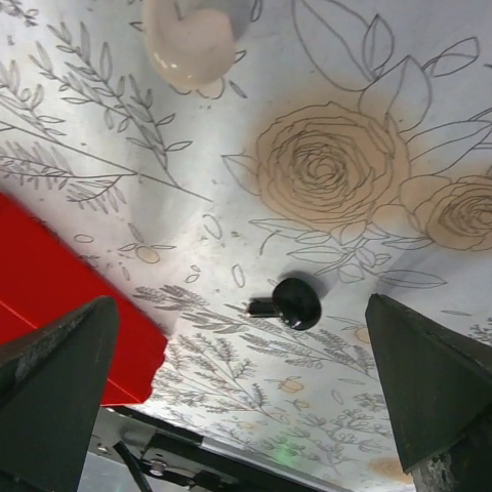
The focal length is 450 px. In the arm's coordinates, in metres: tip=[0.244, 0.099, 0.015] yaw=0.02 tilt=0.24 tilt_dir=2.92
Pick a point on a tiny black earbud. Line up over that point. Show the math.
Tiny black earbud: pixel (292, 304)
Going straight down, the gripper lands at: (251, 273)
Gap right in the image ≈ 0.017 m
Gap up in the image ≈ 0.000 m
Image right, in the arm's axes = (cos(yaw), sin(yaw)) = (cos(0.02), sin(0.02)) = (1.000, 0.020)
Image up, in the arm's axes = (-sin(yaw), cos(yaw)) = (-0.020, 1.000)
Move = gap right × image right + gap up × image up = 0.017 × (1.000, 0.020) + 0.000 × (-0.020, 1.000) = (0.017, 0.000) m
Target = tip + move = (0.244, 0.099) + (0.017, 0.000) = (0.261, 0.099) m
Length of the move = √(0.017² + 0.000²) = 0.017 m
Lined up before the move (within 0.02 m)? 0.017 < 0.02, so yes
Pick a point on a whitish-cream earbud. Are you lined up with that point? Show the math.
Whitish-cream earbud: pixel (190, 43)
Going straight down, the gripper lands at: (251, 273)
Gap right in the image ≈ -0.009 m
Gap up in the image ≈ 0.086 m
Image right, in the arm's axes = (cos(yaw), sin(yaw)) = (cos(0.02), sin(0.02)) = (1.000, 0.020)
Image up, in the arm's axes = (-sin(yaw), cos(yaw)) = (-0.020, 1.000)
Move = gap right × image right + gap up × image up = -0.009 × (1.000, 0.020) + 0.086 × (-0.020, 1.000) = (-0.011, 0.086) m
Target = tip + move = (0.244, 0.099) + (-0.011, 0.086) = (0.233, 0.185) m
Length of the move = √((-0.011)² + 0.086²) = 0.087 m
Lined up (within 0.02 m)? 0.087 ≥ 0.02, so no
